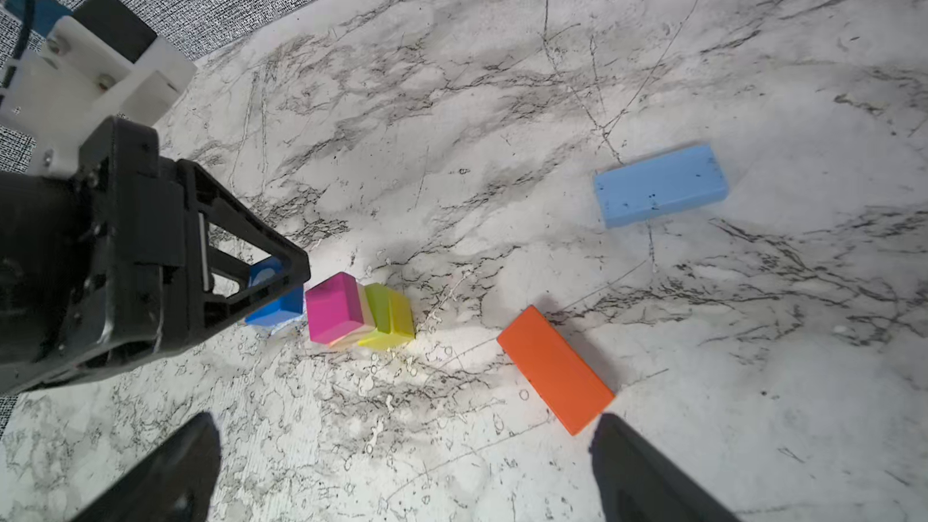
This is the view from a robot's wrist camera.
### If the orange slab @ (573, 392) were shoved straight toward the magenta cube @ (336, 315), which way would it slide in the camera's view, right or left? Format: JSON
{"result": "left"}

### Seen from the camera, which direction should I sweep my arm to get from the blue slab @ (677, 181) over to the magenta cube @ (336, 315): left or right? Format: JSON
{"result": "left"}

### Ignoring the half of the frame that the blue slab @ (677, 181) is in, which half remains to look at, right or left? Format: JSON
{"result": "left"}

